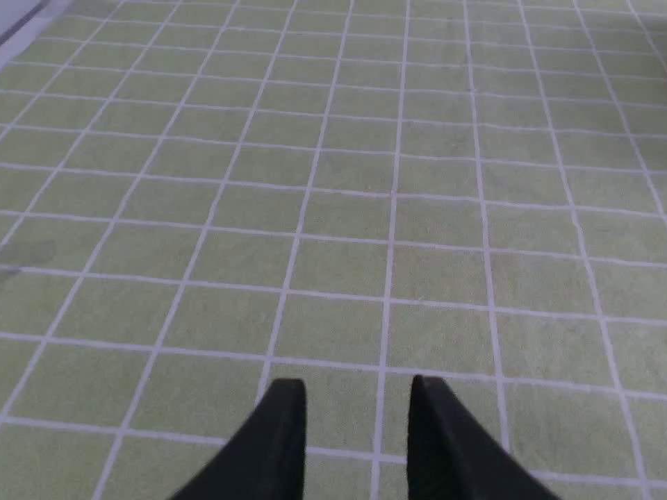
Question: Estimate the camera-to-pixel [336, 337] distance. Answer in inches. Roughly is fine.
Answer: 11

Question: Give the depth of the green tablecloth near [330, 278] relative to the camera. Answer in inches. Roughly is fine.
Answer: 12

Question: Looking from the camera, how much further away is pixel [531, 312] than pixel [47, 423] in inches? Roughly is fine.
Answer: 2

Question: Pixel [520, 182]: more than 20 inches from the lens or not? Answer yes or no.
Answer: no

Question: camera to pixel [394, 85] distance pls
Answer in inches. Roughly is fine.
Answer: 17

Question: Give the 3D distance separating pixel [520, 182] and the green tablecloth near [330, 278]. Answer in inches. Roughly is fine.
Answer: 5

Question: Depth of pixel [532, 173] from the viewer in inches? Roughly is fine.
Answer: 14

